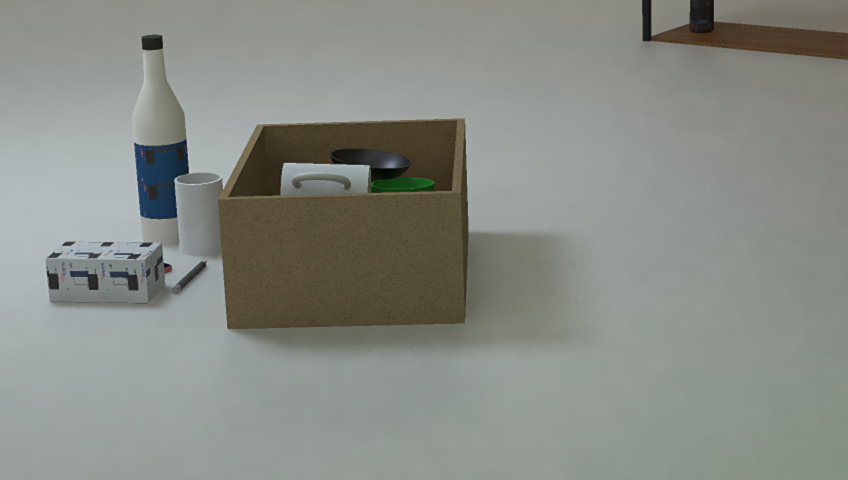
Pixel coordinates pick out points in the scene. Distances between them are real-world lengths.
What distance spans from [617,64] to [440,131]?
123.7 cm

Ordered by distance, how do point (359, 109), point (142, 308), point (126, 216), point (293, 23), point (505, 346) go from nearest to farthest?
point (505, 346)
point (142, 308)
point (126, 216)
point (359, 109)
point (293, 23)

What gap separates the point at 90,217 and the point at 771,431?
4.197ft

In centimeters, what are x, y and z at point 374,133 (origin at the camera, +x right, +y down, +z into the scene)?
(-7.1, -15.3, 264.7)

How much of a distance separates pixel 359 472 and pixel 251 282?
48.1cm

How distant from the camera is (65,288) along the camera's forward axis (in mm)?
2449

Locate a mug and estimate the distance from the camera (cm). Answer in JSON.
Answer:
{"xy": [199, 213], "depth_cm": 261.4}

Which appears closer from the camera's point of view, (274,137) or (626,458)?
(626,458)

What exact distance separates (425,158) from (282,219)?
423 millimetres

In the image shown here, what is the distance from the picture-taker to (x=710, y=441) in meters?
1.932

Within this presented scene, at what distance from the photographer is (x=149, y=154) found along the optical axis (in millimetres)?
2650

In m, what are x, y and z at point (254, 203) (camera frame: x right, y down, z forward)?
(-0.209, -0.045, 2.278)

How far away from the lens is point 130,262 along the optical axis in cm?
242.3

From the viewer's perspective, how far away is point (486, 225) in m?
2.724

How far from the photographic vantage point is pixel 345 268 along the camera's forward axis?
229.8 centimetres

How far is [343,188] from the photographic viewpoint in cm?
236.5

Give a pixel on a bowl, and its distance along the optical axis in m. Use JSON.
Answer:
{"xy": [377, 160], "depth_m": 2.575}

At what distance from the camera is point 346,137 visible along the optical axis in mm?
2650

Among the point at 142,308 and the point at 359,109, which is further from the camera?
the point at 359,109
